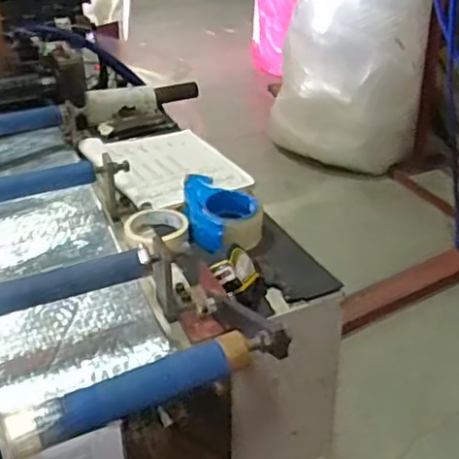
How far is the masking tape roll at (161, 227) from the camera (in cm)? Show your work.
Edge pixels: (123, 231), (188, 229)
Actual size: about 9.8 cm
Size in pixels = sqrt((188 - 123)^2 + (231 - 229)^2) = 65 px
Focal length: about 610 px
Distance = focal length * actual size / size in pixels = 610 * 9.8 / 65 = 92.0 cm
